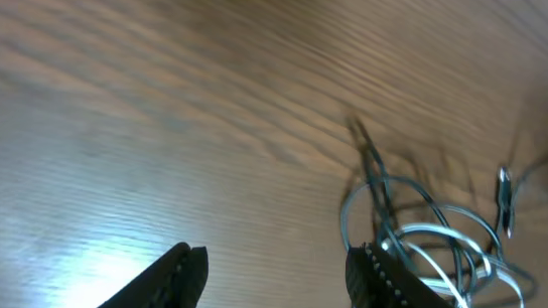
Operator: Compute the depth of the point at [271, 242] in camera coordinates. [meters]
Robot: 0.27 m
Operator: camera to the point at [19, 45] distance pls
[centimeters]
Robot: 19 cm
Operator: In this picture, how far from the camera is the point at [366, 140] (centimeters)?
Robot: 29 cm
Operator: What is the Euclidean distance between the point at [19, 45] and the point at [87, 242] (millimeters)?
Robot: 129 mm
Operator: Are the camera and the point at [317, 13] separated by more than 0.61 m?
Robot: no
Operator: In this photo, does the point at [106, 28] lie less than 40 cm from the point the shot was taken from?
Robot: yes
